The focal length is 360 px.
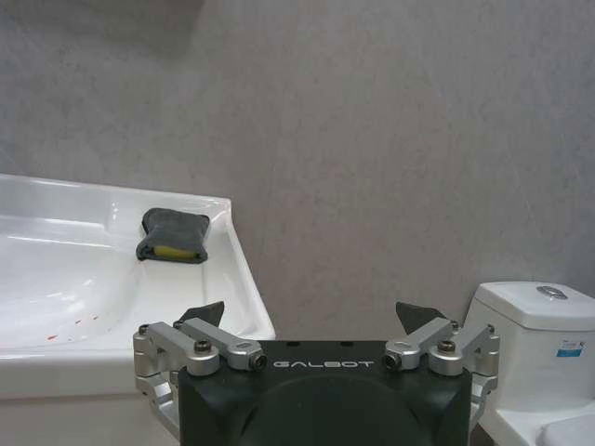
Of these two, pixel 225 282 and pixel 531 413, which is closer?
pixel 225 282

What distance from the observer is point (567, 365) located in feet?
2.889

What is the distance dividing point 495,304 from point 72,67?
1.035 meters

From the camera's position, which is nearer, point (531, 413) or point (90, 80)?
point (90, 80)

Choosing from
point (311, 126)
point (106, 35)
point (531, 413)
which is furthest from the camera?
point (531, 413)

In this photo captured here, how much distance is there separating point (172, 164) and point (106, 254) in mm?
211

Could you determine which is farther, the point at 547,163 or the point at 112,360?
the point at 547,163

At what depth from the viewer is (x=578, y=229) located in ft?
3.324

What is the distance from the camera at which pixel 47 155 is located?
2.089 feet

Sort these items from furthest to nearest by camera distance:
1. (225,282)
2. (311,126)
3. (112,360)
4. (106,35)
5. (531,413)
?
(531,413) → (311,126) → (106,35) → (225,282) → (112,360)

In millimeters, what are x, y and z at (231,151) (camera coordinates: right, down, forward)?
(-121, -145, 719)

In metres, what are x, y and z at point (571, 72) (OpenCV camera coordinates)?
(0.669, -0.367, 0.867)

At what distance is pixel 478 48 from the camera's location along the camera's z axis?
0.789 metres

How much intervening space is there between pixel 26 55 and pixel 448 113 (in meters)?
0.818

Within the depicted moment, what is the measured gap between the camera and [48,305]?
0.534 metres

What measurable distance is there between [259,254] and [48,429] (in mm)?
533

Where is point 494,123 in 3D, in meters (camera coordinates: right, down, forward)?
(0.474, -0.242, 0.852)

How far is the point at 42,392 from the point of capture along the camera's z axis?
0.885 feet

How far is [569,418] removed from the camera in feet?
2.729

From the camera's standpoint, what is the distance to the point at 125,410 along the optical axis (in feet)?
0.975

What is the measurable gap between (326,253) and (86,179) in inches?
20.05

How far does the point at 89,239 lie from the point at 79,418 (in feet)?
1.250

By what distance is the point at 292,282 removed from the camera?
32.90 inches
